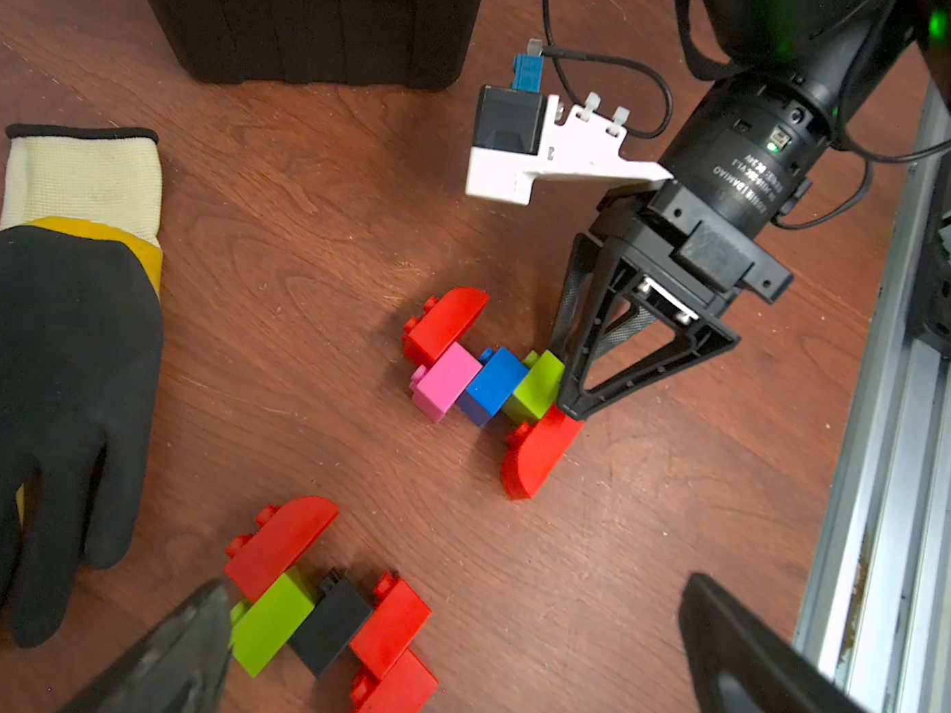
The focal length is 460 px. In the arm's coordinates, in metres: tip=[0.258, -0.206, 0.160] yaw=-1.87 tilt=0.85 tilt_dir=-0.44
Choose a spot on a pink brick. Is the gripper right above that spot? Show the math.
Pink brick: pixel (440, 383)
Going straight down, the gripper lands at: (416, 550)
Error right in the picture: about 0.008 m
Error up in the picture: about 0.075 m
Picture right, in the arm's axes = (cos(yaw), sin(yaw)) = (cos(-1.87), sin(-1.87)) = (-0.295, -0.956)
Picture up, in the arm's axes = (-sin(yaw), cos(yaw)) = (0.956, -0.295)
Move = error right * picture right + error up * picture up = 0.008 * (-0.295, -0.956) + 0.075 * (0.956, -0.295) = (0.069, -0.030) m
Target = tip + move = (0.258, -0.206) + (0.069, -0.030) = (0.327, -0.236) m
Distance to move = sqrt(0.069^2 + (-0.030)^2) = 0.075 m
Lined up (within 0.02 m)? 0.075 >= 0.02, so no
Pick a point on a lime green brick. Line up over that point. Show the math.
Lime green brick: pixel (531, 400)
Going straight down, the gripper lands at: (416, 550)
Error right in the picture: about 0.056 m
Error up in the picture: about 0.067 m
Picture right, in the arm's axes = (cos(yaw), sin(yaw)) = (cos(-1.87), sin(-1.87)) = (-0.295, -0.956)
Picture up, in the arm's axes = (-sin(yaw), cos(yaw)) = (0.956, -0.295)
Move = error right * picture right + error up * picture up = 0.056 * (-0.295, -0.956) + 0.067 * (0.956, -0.295) = (0.048, -0.073) m
Target = tip + move = (0.258, -0.206) + (0.048, -0.073) = (0.306, -0.279) m
Distance to move = sqrt(0.048^2 + (-0.073)^2) = 0.087 m
Lined up before the move (within 0.02 m)? 0.087 >= 0.02, so no
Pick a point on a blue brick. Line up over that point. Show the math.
Blue brick: pixel (503, 372)
Going straight down, the gripper lands at: (416, 550)
Error right in the picture: about 0.041 m
Error up in the picture: about 0.081 m
Picture right, in the arm's axes = (cos(yaw), sin(yaw)) = (cos(-1.87), sin(-1.87)) = (-0.295, -0.956)
Picture up, in the arm's axes = (-sin(yaw), cos(yaw)) = (0.956, -0.295)
Move = error right * picture right + error up * picture up = 0.041 * (-0.295, -0.956) + 0.081 * (0.956, -0.295) = (0.065, -0.063) m
Target = tip + move = (0.258, -0.206) + (0.065, -0.063) = (0.323, -0.269) m
Distance to move = sqrt(0.065^2 + (-0.063)^2) = 0.091 m
Lined up before the move (within 0.02 m)? 0.091 >= 0.02, so no
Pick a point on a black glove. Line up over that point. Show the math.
Black glove: pixel (22, 317)
Going straight down, the gripper lands at: (416, 550)
Error right in the picture: about -0.195 m
Error up in the picture: about 0.101 m
Picture right, in the arm's axes = (cos(yaw), sin(yaw)) = (cos(-1.87), sin(-1.87)) = (-0.295, -0.956)
Picture up, in the arm's axes = (-sin(yaw), cos(yaw)) = (0.956, -0.295)
Move = error right * picture right + error up * picture up = -0.195 * (-0.295, -0.956) + 0.101 * (0.956, -0.295) = (0.154, 0.157) m
Target = tip + move = (0.258, -0.206) + (0.154, 0.157) = (0.412, -0.049) m
Distance to move = sqrt(0.154^2 + 0.157^2) = 0.220 m
Lined up before the move (within 0.02 m)? 0.220 >= 0.02, so no
